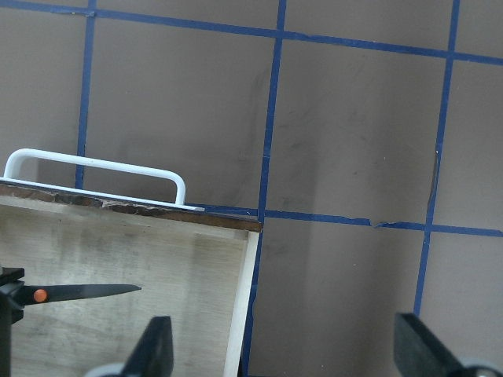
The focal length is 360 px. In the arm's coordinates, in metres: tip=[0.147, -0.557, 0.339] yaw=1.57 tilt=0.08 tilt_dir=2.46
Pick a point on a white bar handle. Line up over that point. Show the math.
White bar handle: pixel (12, 166)
Going straight down, the gripper lands at: (256, 246)
Gap right in the picture: about -0.231 m
Gap up in the picture: about 0.077 m
Picture right, in the arm's axes = (cos(yaw), sin(yaw)) = (cos(1.57), sin(1.57)) = (0.001, 1.000)
Picture up, in the arm's axes = (-sin(yaw), cos(yaw)) = (-1.000, 0.001)
Move = gap right * picture right + gap up * picture up = -0.231 * (0.001, 1.000) + 0.077 * (-1.000, 0.001) = (-0.077, -0.231) m
Target = tip + move = (0.147, -0.557) + (-0.077, -0.231) = (0.070, -0.788) m
Length of the move = sqrt((-0.077)^2 + (-0.231)^2) = 0.243 m
Already lined up (within 0.02 m)? 0.243 >= 0.02, so no
